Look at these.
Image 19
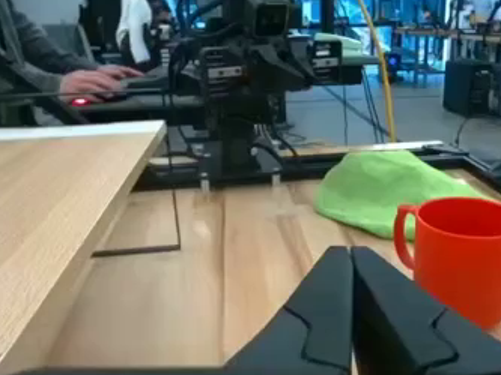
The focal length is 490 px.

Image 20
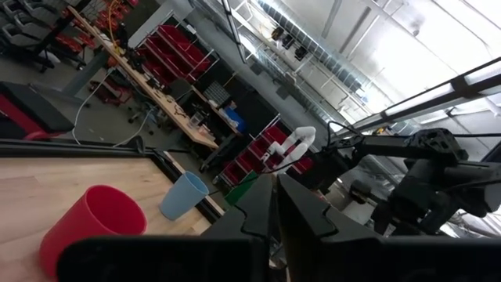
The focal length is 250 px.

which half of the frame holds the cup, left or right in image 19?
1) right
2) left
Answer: 1
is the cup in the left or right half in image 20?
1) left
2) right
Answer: 1
